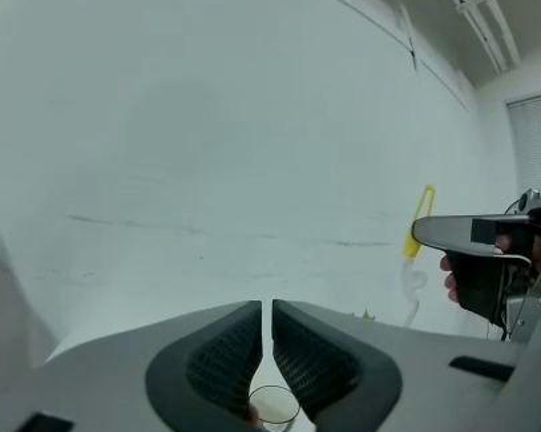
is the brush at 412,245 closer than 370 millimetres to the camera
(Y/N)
Y
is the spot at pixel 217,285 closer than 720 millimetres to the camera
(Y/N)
Y
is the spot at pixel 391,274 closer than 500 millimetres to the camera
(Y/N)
N
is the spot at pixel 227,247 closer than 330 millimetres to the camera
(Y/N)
N
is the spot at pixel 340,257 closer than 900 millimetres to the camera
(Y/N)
Y
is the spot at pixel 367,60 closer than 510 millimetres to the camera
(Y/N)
N
